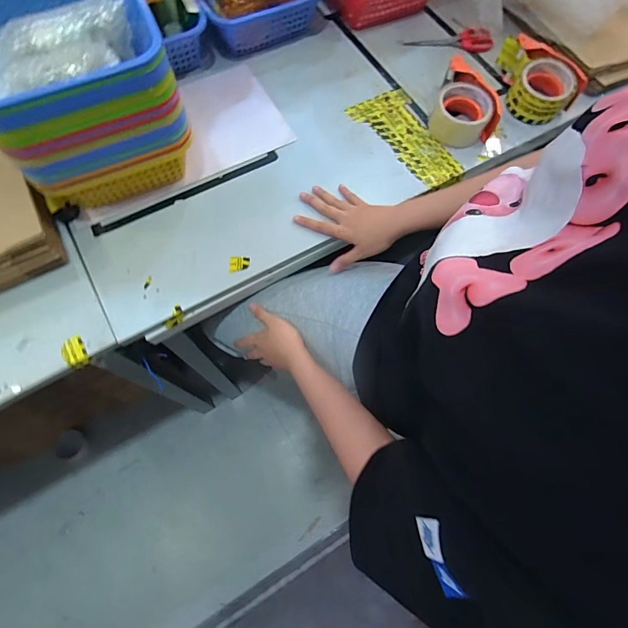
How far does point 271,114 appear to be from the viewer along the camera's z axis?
683 mm

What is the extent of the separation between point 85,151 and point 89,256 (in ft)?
0.514

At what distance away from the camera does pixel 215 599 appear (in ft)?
3.476

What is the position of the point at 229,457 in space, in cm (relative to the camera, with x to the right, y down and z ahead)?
(-25.7, 43.9, 119.4)

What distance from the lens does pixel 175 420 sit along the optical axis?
1200 mm

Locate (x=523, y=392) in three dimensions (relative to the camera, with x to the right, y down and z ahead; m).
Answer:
(0.186, 0.070, 0.347)

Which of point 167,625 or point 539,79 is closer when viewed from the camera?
point 539,79

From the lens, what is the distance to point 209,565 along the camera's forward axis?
1.101 metres

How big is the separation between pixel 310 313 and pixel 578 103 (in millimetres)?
619

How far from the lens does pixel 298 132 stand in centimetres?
66.5

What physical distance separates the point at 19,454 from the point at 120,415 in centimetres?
28.9

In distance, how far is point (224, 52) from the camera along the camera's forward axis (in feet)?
2.377

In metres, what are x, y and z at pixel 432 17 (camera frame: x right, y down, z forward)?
(0.238, -0.595, 0.785)

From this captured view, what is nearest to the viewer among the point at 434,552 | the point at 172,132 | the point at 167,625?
the point at 434,552

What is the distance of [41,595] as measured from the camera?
107.7 cm

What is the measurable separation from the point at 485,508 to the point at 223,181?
0.562 m

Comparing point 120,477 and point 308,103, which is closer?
point 308,103

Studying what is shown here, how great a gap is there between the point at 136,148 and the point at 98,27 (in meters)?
0.130

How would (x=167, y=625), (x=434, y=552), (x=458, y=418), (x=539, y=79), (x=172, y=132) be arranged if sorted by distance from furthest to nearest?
1. (x=167, y=625)
2. (x=539, y=79)
3. (x=172, y=132)
4. (x=458, y=418)
5. (x=434, y=552)

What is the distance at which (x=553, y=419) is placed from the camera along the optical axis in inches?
12.82

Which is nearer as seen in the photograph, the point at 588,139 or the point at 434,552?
the point at 434,552

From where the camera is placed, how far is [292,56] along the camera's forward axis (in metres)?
0.740

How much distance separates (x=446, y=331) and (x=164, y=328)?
423 millimetres
